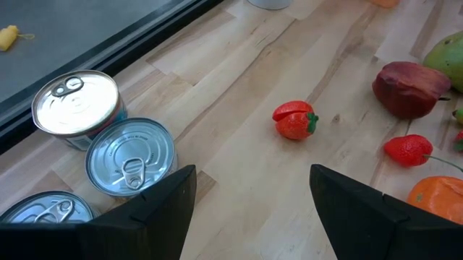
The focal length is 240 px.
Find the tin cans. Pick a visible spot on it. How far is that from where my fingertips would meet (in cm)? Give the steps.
Where the fingertips would meet: at (255, 173), depth ≈ 11.0 cm
Tin cans: at (130, 157), depth ≈ 23.0 cm
Ahead = object depth - fingertip depth = 23.0 - 11.0 = 12.0 cm
Right of the fingertips ≈ -11.2 cm
Down from the fingertips ≈ 0.6 cm
Distance = √(ahead² + right² + down²) = √(12.0² + (-11.2)² + 0.6²) = 16.4 cm
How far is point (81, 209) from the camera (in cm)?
20.3
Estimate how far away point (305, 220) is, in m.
0.240
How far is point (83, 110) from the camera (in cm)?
24.4
